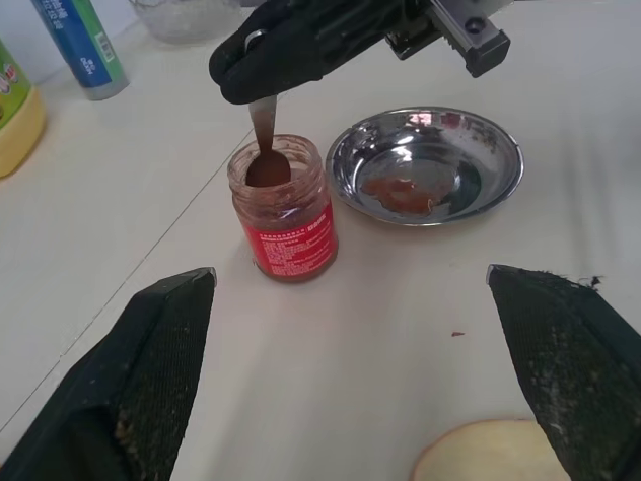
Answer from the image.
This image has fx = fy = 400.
The segment joining the steel dish at (502, 149) and the surface at (515, 358) has a length of 245 mm.
Checking the surface at (515, 358) against the steel dish at (502, 149), the one with less depth is the surface at (515, 358).
The surface at (100, 285) sits 286 mm from the camera.
Of the two, the surface at (607, 419) and the surface at (196, 203), the one nearest the camera is the surface at (607, 419).
Ranking the surface at (307, 375) and the surface at (586, 128) by depth, the farther comes out as the surface at (586, 128).
The estimated distance from the surface at (586, 128) to the surface at (196, 203) is 330 mm.
The surface at (347, 213) sits 301 mm from the camera.
